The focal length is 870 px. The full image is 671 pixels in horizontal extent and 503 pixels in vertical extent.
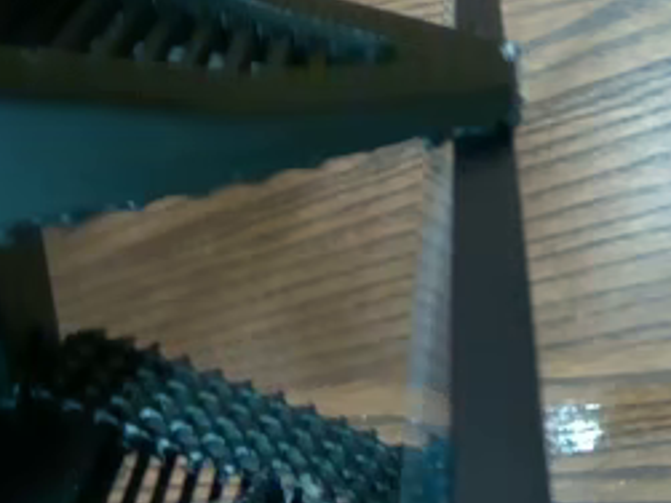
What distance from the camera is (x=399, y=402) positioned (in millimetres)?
306

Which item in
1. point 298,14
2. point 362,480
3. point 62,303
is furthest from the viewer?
point 62,303

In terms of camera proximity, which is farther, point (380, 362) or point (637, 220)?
point (380, 362)

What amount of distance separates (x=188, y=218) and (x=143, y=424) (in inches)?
7.46

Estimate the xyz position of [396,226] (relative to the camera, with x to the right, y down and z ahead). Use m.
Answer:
(0.023, -0.009, 0.312)

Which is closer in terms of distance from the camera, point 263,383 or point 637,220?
point 637,220

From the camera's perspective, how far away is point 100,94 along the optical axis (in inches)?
3.33

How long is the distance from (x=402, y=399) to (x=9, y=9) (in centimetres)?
22.5

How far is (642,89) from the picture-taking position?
28.1 cm

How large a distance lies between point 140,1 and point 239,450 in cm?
7.9

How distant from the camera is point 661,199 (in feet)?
0.905

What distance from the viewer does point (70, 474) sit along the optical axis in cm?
15.4

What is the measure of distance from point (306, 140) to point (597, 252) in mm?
212

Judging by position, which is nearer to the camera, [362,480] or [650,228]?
[362,480]

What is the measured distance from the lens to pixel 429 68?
0.098m

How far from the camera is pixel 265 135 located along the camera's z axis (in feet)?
0.293

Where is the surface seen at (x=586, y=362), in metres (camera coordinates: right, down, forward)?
(0.084, 0.037, 0.281)

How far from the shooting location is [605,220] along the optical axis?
0.928 ft

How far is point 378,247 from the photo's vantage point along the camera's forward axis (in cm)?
31.4

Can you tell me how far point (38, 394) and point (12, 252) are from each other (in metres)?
0.026

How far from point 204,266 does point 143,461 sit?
18.5 centimetres

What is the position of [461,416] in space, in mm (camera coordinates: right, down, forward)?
(10, 13, 69)

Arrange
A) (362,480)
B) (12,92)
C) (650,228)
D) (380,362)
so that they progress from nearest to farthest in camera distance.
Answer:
(12,92) → (362,480) → (650,228) → (380,362)
